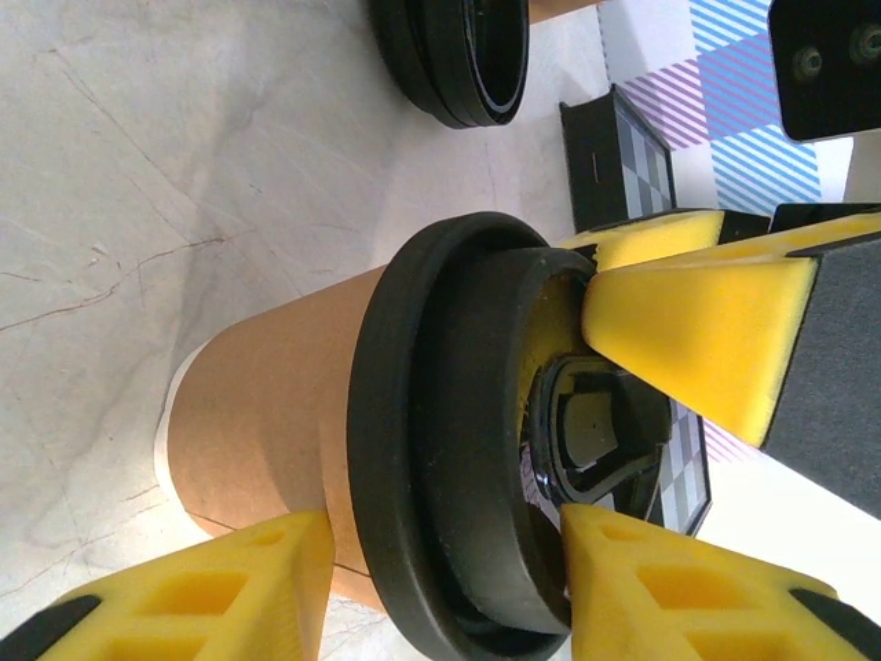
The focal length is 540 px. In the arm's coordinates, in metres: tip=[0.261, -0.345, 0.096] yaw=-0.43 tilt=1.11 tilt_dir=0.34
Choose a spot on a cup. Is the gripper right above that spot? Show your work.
Cup: pixel (277, 400)
Where the gripper would land: (194, 510)
Offset right in the picture ≈ -0.012 m (measured in the arm's xy plane; from this camera angle, the point appears right of the landing spot)
Offset up in the picture ≈ 0.024 m
Picture right, in the arm's axes = (cos(yaw), sin(yaw)) = (cos(-0.43), sin(-0.43)) = (0.909, -0.417)
Picture up, in the arm's axes = (-sin(yaw), cos(yaw)) = (0.417, 0.909)
Move = offset right · picture right + offset up · picture up = -0.012 · (0.909, -0.417) + 0.024 · (0.417, 0.909) = (-0.001, 0.027) m
Target = tip + move = (0.261, -0.345) + (-0.001, 0.027) = (0.260, -0.318) m
Length of the move = √((-0.001)² + 0.027²) = 0.027 m
Lined up (within 0.02 m)? 0.027 ≥ 0.02, so no
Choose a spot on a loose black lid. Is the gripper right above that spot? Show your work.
Loose black lid: pixel (461, 57)
Where the gripper would land: (194, 510)
Offset right in the picture ≈ 0.074 m
Offset up in the picture ≈ 0.164 m
Picture right, in the arm's axes = (cos(yaw), sin(yaw)) = (cos(-0.43), sin(-0.43)) = (0.909, -0.417)
Picture up, in the arm's axes = (-sin(yaw), cos(yaw)) = (0.417, 0.909)
Move = offset right · picture right + offset up · picture up = 0.074 · (0.909, -0.417) + 0.164 · (0.417, 0.909) = (0.136, 0.118) m
Target = tip + move = (0.261, -0.345) + (0.136, 0.118) = (0.397, -0.227) m
Length of the move = √(0.136² + 0.118²) = 0.180 m
Lined up (within 0.02 m)? 0.180 ≥ 0.02, so no
